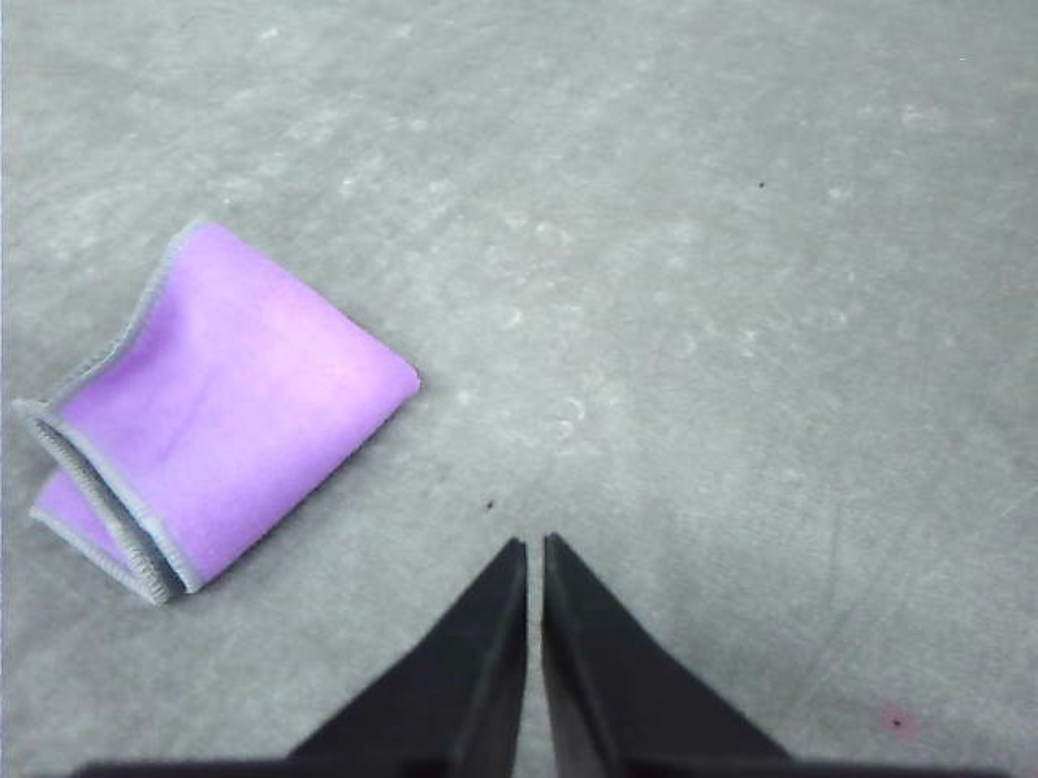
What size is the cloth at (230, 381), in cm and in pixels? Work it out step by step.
Physical size ≈ 14.0 cm
Edge pixels: (73, 544), (315, 294)
Size in pixels = sqrt((315 - 73)^2 + (544 - 294)^2) = 348 px
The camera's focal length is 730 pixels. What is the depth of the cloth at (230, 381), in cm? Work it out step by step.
Depth = focal length * physical size / size in pixels = 730 * 14.0 / 348 = 29.4 cm
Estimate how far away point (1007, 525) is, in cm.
27.4
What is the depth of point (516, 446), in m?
0.309
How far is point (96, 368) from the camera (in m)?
0.336
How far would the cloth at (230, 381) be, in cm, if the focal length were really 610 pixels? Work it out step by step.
Depth = focal length * physical size / size in pixels = 610 * 14.0 / 348 = 24.5 cm
